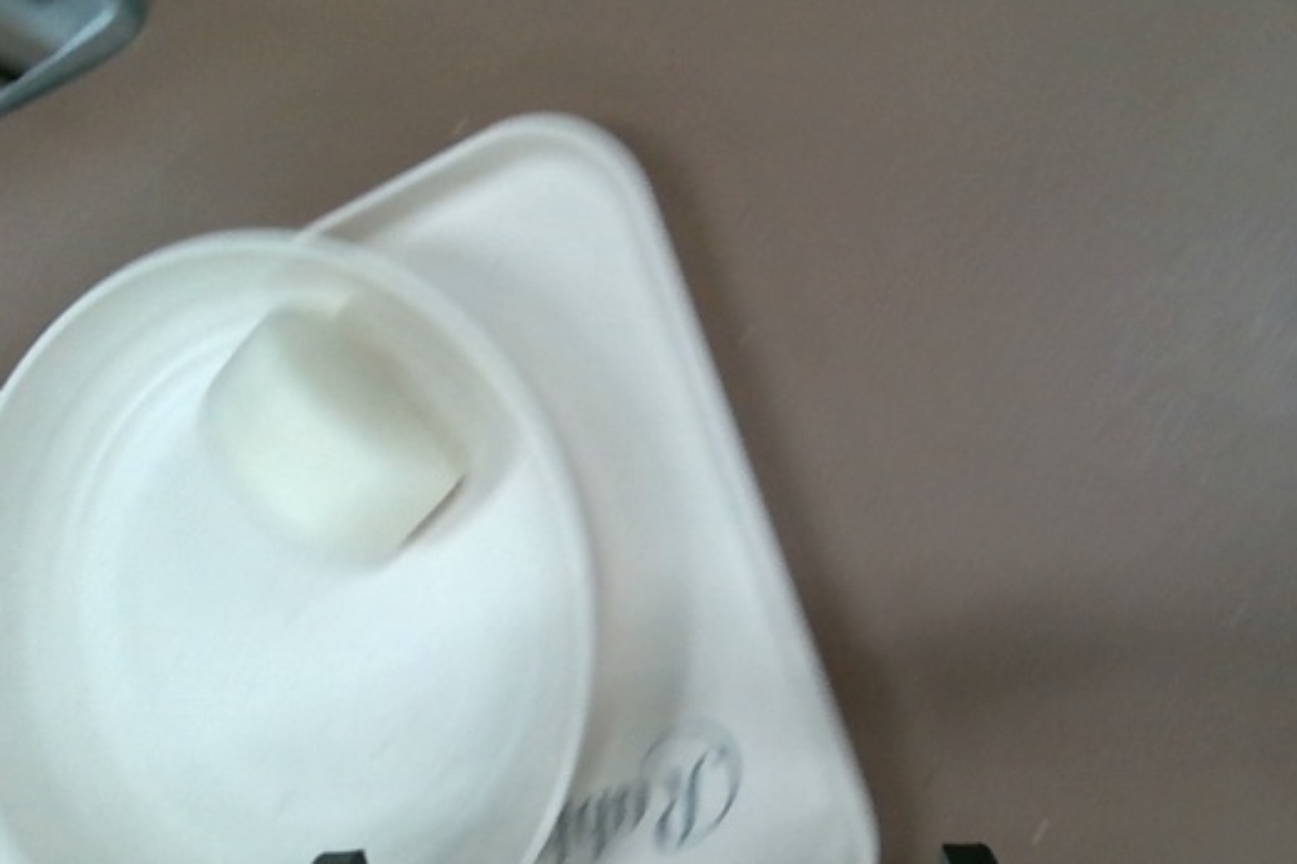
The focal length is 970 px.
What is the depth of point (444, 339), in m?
0.249
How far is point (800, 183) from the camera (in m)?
0.232
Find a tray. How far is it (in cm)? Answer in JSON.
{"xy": [715, 661], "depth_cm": 23.3}
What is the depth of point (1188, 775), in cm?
20.9
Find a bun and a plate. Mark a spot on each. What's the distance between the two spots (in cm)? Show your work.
Bun: at (329, 436), depth ≈ 22.7 cm
Plate: at (168, 710), depth ≈ 27.6 cm
Difference in the image plane ≈ 10.1 cm
Depth difference = 27.6 − 22.7 = 4.9 cm
Distance = √(difference in the image plane² + depth difference²) = √(10.1² + 4.9²) = 11.2 cm
